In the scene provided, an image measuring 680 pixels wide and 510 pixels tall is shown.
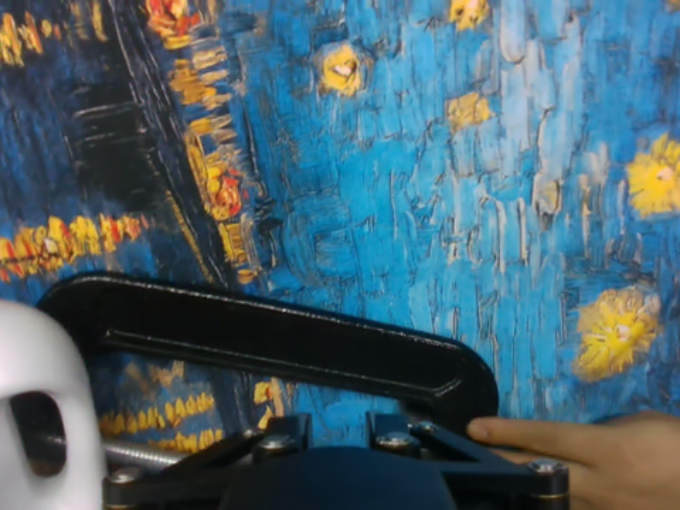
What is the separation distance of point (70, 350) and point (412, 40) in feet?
0.799

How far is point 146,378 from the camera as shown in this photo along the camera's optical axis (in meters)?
0.407

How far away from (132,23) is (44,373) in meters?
0.181

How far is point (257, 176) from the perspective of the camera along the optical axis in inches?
14.07

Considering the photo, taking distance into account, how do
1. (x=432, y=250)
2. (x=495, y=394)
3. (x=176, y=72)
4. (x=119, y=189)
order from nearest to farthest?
1. (x=176, y=72)
2. (x=119, y=189)
3. (x=432, y=250)
4. (x=495, y=394)

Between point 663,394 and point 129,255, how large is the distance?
0.356 meters

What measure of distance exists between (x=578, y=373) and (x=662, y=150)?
0.494 ft

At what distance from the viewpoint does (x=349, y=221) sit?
0.371 metres

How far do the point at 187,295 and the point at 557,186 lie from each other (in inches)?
8.78

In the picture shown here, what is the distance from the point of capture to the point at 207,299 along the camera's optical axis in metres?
0.375

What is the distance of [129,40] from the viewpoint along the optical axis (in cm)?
32.6

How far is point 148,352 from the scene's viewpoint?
0.391m

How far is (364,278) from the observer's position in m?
0.386

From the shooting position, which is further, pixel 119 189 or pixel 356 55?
pixel 119 189

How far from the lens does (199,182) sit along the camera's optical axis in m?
0.357

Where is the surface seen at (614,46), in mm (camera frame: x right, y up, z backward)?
(144, 110, -336)

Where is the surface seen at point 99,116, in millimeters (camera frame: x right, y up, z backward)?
(-127, 73, -341)

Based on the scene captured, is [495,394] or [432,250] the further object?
[495,394]

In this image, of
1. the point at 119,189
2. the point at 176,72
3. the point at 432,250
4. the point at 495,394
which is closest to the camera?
the point at 176,72

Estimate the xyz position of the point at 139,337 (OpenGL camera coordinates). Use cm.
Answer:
(-11.9, -4.9, -38.4)

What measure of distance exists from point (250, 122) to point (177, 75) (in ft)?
0.142

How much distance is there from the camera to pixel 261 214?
36.7cm
